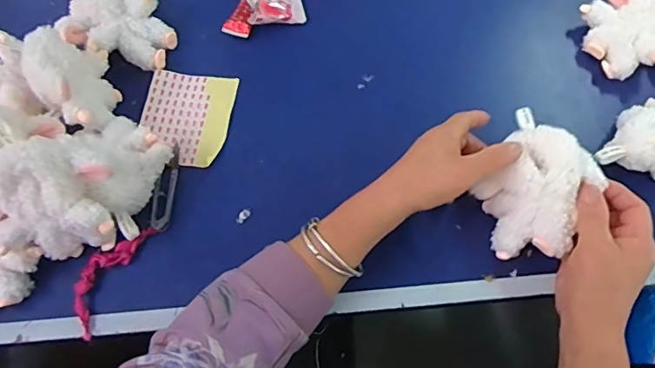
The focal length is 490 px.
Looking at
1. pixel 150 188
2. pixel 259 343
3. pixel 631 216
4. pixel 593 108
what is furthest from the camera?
pixel 593 108

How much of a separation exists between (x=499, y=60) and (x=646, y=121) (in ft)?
0.580

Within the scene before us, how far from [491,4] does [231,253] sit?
1.502 ft

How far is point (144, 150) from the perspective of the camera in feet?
1.613

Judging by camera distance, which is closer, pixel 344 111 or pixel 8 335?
pixel 8 335

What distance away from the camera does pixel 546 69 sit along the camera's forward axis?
23.14 inches

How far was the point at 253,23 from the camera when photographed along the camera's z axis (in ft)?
1.990

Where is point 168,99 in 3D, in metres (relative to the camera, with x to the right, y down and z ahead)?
(-0.185, -0.099, 0.573)

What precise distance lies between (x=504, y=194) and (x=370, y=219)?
139mm

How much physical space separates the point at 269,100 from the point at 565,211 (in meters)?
0.331

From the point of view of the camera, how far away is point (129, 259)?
1.594 feet

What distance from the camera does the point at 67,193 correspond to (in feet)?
1.399

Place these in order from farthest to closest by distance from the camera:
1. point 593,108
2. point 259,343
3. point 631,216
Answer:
point 593,108 > point 631,216 > point 259,343

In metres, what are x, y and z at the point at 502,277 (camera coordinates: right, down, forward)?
(0.169, 0.090, 0.474)

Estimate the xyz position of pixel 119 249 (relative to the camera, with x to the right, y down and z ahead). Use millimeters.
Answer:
(-204, 64, 481)

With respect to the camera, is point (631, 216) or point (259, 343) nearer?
point (259, 343)

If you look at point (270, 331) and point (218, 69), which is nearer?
point (270, 331)

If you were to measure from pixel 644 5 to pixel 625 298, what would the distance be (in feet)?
1.204

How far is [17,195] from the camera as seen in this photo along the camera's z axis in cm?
42.6

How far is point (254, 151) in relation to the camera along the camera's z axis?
54.0 centimetres

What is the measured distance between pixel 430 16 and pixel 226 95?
28.0cm

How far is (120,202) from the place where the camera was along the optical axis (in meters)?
0.472

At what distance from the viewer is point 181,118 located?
56.0cm
